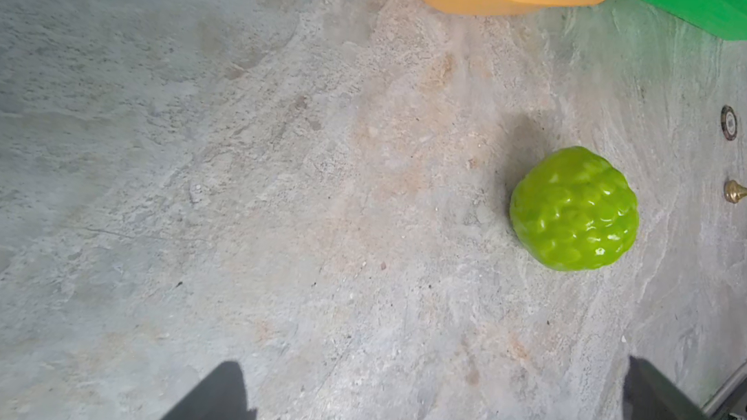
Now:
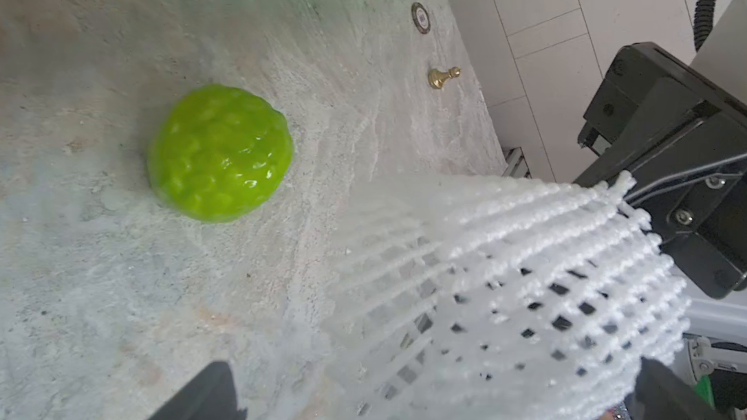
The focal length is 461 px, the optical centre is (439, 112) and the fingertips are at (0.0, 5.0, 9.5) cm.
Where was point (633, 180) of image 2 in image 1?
out of view
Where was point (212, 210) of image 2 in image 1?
[558, 258]
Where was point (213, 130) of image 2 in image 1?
[587, 193]
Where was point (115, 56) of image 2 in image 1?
[507, 99]
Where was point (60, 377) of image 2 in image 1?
[427, 343]
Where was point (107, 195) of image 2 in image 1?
[480, 209]
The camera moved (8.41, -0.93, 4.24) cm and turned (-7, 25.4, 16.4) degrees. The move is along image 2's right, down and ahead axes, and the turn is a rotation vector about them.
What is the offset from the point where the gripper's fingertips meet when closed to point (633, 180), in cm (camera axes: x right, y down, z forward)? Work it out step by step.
Match in image 1: out of view, so can't triangulate
Estimated depth ≈ 16.2 cm
Right of the camera ≈ 6.8 cm
Down from the camera ≈ 2.2 cm
Offset = (right, down, depth) - fingertips = (6.8, 2.2, 16.2) - (0.0, 5.0, 9.5) = (6.8, -2.8, 6.7) cm
Is that point where the fingertips would close? no
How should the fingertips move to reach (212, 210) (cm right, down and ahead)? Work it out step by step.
Match in image 1: (558, 258)
Lens distortion: small
Without the rotation = (558, 258) rotated by (7, -25.4, -16.4) degrees = (379, 186)
Shift in x = 379 - 212 = 167 px
Pixels from centre = 379 - 439 = -60 px
Depth = (focal length * move right - pixels from centre * move ahead) / shift = (461 * 8.41 - (-60) * 4.24) / 167 = (3877.01 - (-254.4)) / 167 = 4131.41 / 167 = 24.7 cm
Right of the camera ≈ -12.1 cm
Down from the camera ≈ 4.9 cm
Offset = (right, down, depth) - fingertips = (-12.1, 4.9, 24.7) - (0.0, 5.0, 9.5) = (-12.1, -0.1, 15.2) cm
Is that point where the fingertips would close? no
